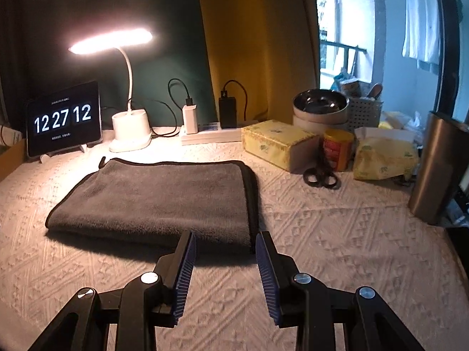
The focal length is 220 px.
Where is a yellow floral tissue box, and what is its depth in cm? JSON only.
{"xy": [286, 146], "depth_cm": 34.4}
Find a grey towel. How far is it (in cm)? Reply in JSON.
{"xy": [126, 201], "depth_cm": 29.6}
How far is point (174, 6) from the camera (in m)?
0.38
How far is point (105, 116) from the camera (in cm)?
54.6
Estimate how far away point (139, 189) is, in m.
0.32
